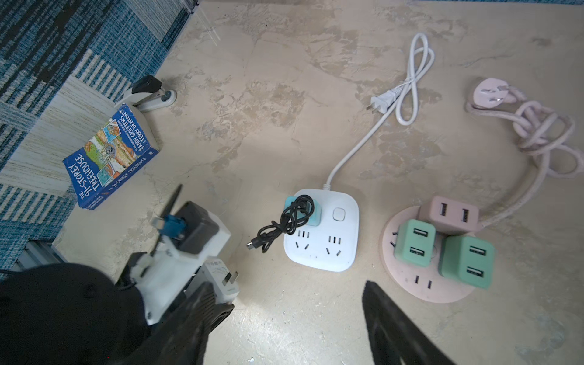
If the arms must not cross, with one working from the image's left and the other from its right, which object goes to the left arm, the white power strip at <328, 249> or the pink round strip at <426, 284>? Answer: the white power strip
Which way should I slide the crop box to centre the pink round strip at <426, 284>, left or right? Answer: right
